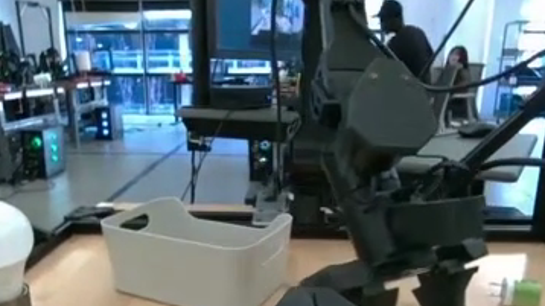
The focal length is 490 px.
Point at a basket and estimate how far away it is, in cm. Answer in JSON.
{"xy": [192, 264], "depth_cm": 50.7}
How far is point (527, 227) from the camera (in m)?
0.765
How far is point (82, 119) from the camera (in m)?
5.068
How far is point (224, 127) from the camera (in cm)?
119.7
